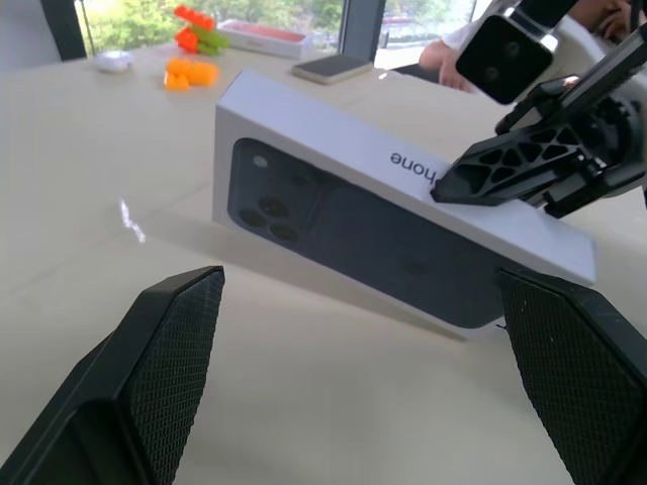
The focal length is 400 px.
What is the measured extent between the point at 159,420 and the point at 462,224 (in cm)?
14.7

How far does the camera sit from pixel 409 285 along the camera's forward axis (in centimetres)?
22.2

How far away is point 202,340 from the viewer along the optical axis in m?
0.09

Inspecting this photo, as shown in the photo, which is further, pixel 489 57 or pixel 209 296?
pixel 489 57

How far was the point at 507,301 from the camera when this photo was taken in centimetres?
9.6

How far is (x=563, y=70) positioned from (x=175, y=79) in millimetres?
463

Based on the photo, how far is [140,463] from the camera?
0.201 feet

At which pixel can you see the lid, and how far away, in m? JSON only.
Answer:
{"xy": [384, 227], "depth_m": 0.194}

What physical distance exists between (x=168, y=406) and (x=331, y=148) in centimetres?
13.3

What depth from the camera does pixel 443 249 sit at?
19.1cm

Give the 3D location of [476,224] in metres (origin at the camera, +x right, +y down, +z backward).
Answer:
(0.067, -0.008, -0.174)

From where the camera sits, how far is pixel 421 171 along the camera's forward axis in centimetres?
18.1

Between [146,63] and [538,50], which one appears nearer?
[538,50]

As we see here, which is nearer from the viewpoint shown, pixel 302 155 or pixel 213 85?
pixel 302 155

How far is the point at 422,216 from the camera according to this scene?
0.18 metres

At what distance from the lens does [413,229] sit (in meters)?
0.19

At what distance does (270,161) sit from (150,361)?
13.8 cm

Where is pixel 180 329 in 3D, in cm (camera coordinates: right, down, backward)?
(-2.7, 1.6, -7.4)
